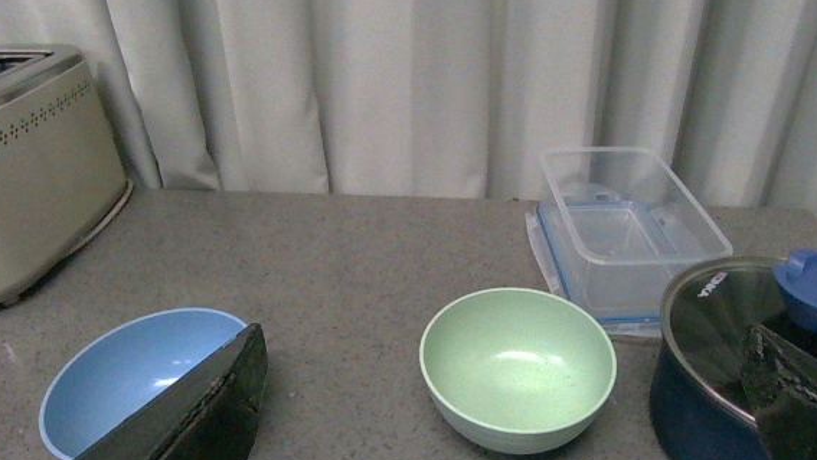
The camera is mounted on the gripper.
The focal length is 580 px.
fingertip plane to the green bowl at (519,364)	25 centimetres
fingertip move to the blue bowl at (128,366) (L/R, U/D, F/B)	Left 24 centimetres; down 24 centimetres; forward 23 centimetres
pre-approach TCP alignment for the green bowl at (519,364)	Right 5 centimetres; down 26 centimetres
